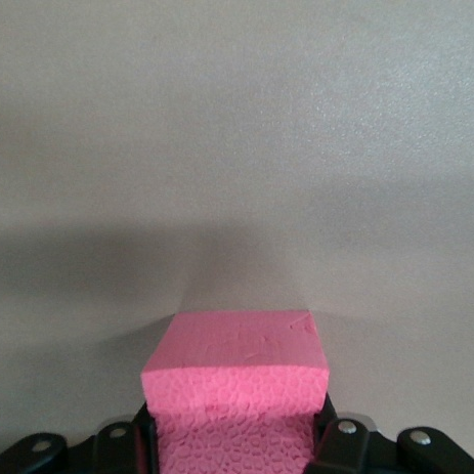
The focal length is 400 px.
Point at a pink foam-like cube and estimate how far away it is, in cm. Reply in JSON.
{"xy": [237, 381], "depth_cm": 12.2}
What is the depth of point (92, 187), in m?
0.17
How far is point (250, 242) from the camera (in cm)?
17.5
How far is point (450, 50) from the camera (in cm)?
16.4
